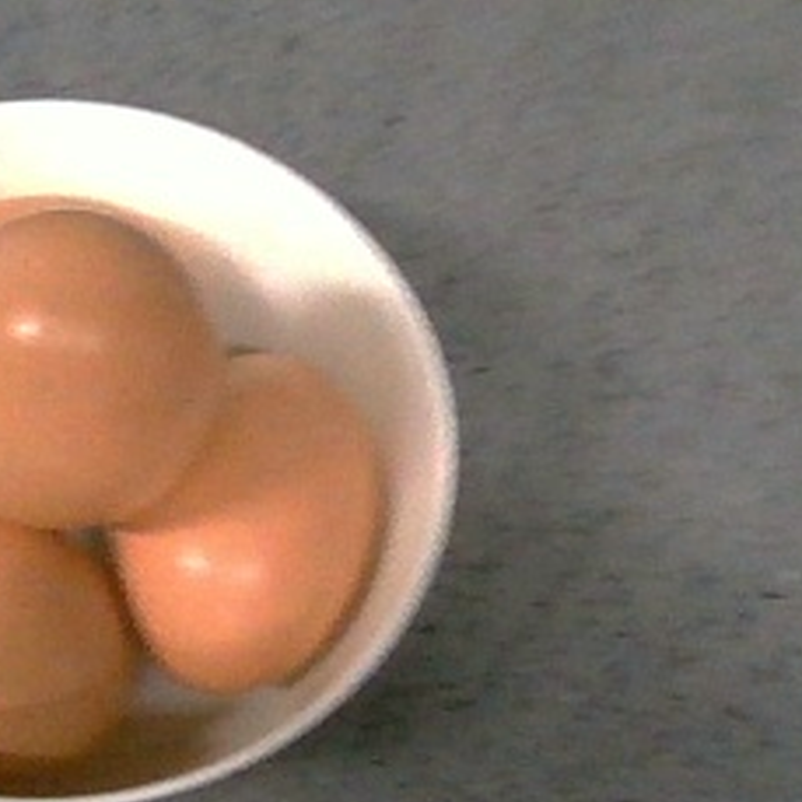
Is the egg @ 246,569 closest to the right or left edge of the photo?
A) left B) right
A)
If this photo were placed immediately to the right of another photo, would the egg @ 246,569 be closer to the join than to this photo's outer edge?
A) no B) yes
B)
